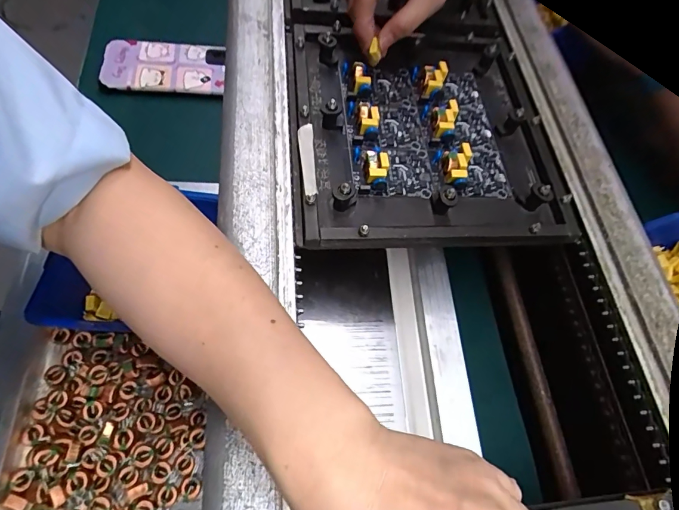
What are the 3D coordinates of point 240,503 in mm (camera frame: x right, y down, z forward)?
(-48, 121, 194)

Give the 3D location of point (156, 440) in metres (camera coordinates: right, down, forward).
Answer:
(-0.135, 0.137, 0.294)

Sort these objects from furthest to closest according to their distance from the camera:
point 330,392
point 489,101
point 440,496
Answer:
point 489,101 > point 330,392 > point 440,496

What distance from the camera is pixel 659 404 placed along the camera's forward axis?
254 mm

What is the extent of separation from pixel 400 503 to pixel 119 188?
0.648ft

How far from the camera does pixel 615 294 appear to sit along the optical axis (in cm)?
28.3

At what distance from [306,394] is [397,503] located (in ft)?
0.176

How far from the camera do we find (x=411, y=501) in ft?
0.494

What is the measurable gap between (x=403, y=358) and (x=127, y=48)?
0.452 m

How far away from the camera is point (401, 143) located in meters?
0.326

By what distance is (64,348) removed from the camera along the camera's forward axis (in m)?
0.317

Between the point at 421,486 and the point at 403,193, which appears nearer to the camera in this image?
the point at 421,486

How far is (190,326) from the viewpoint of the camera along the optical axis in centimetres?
18.4

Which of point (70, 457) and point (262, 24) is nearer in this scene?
point (70, 457)

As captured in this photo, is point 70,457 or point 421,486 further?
point 70,457

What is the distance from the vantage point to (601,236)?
0.997ft

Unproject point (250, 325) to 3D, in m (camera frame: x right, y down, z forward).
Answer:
(-0.041, 0.033, 0.185)

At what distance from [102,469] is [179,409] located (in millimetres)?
60

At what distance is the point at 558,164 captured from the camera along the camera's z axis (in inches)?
13.20

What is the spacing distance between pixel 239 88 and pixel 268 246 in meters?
0.143

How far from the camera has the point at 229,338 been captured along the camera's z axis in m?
0.180

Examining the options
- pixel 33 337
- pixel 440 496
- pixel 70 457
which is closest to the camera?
pixel 440 496

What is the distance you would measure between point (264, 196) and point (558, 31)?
1.304ft
